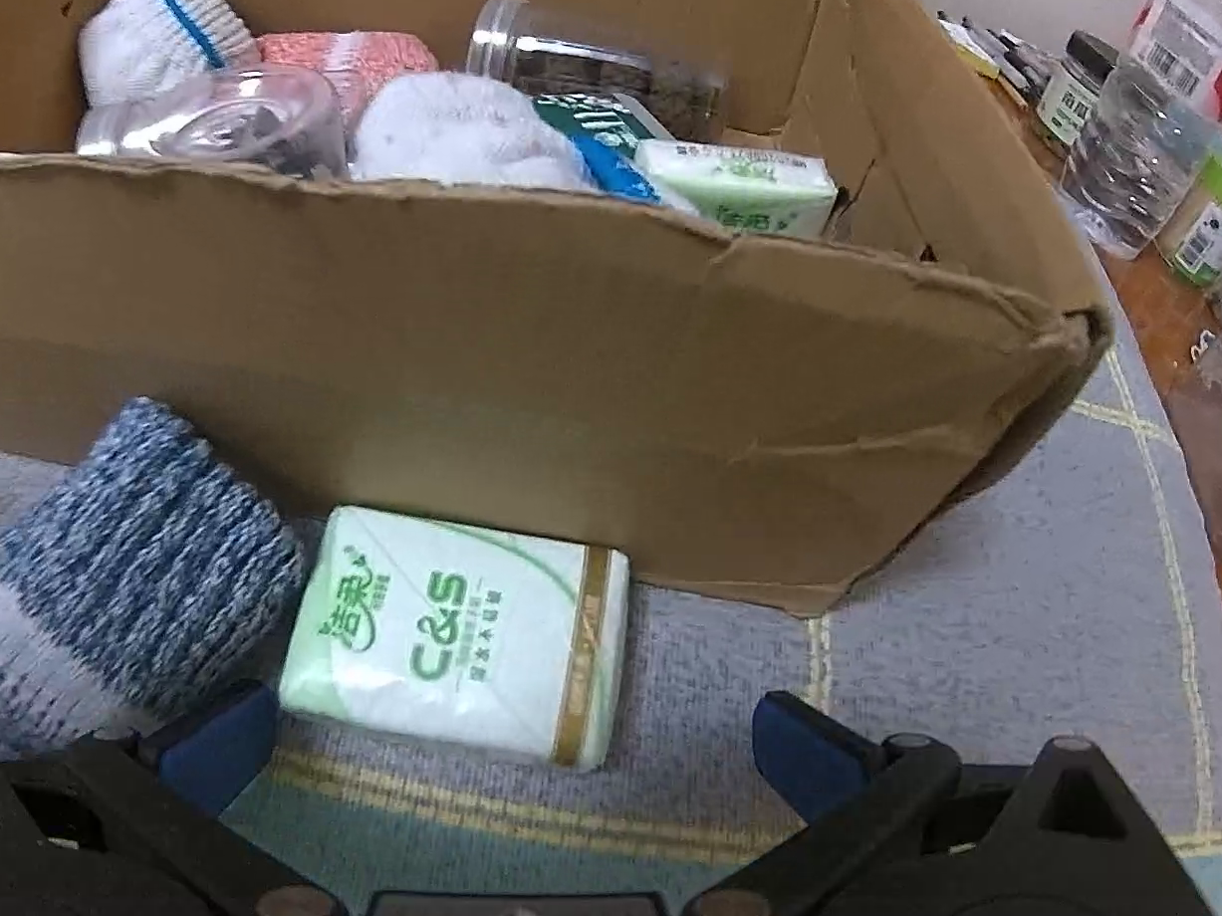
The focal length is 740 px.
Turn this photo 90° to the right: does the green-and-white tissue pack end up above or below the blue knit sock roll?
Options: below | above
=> below
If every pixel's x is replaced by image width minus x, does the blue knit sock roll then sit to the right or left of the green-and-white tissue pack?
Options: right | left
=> right
